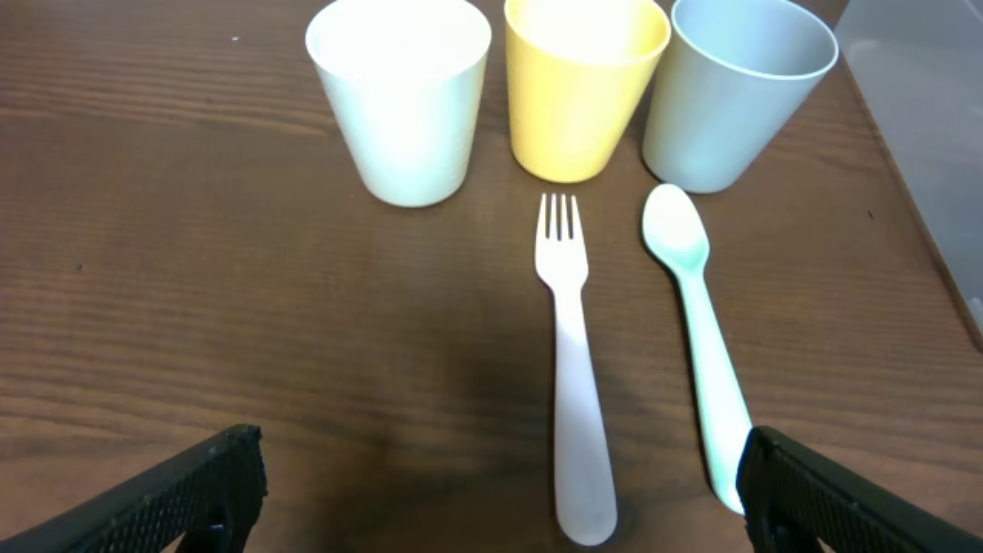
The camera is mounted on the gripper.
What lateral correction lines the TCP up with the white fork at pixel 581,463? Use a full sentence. Measured left/right from the fingertips, the white fork at pixel 581,463 sits 3.4 cm right.
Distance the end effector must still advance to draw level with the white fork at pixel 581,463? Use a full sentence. Along where the gripper points, the separation between its tips and the white fork at pixel 581,463 is 7.0 cm.
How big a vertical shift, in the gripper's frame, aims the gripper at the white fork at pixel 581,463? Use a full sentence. The up/down move of the end effector in its own frame that lines it up with the white fork at pixel 581,463 is 7.6 cm down.
